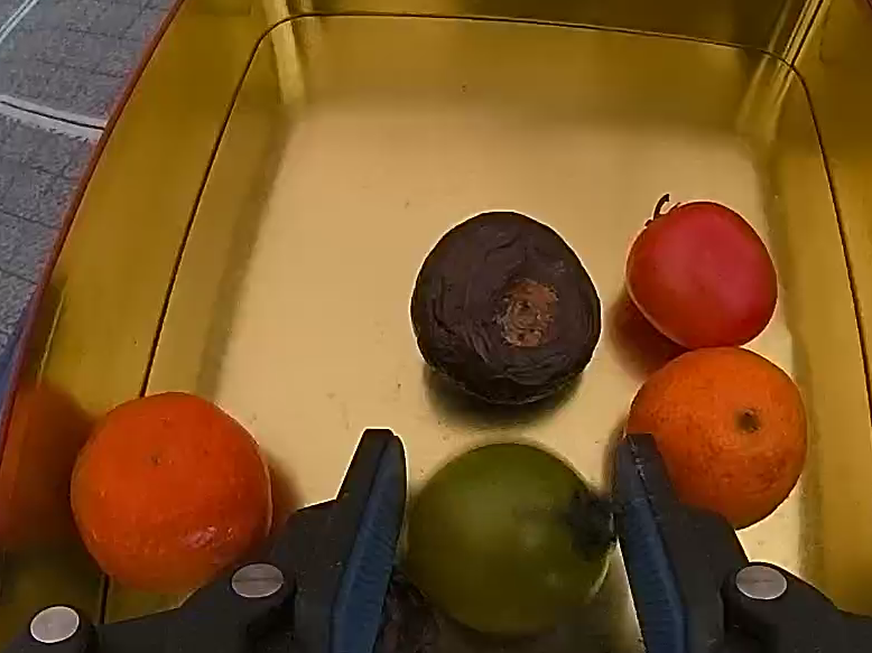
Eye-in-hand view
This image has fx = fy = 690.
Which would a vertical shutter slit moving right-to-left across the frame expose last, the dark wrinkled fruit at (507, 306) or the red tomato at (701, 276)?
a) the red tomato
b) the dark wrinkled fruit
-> b
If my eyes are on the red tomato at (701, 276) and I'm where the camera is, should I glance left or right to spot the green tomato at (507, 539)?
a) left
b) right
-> a
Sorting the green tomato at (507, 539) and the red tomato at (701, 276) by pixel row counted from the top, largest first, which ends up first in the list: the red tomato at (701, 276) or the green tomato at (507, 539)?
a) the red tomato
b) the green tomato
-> b
